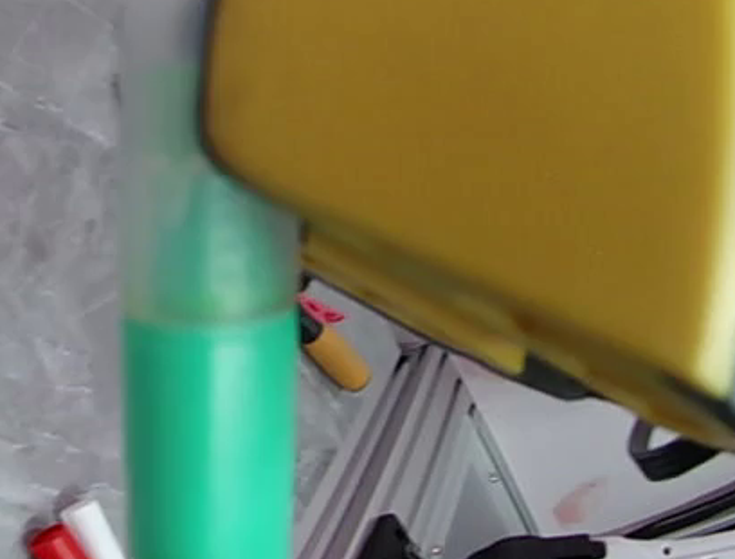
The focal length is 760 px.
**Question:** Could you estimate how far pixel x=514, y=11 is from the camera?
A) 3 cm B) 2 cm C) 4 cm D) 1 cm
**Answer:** C

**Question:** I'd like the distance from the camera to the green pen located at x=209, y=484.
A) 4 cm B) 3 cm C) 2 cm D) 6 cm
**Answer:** D

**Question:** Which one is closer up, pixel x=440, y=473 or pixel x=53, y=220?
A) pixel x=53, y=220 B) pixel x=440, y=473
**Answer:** A

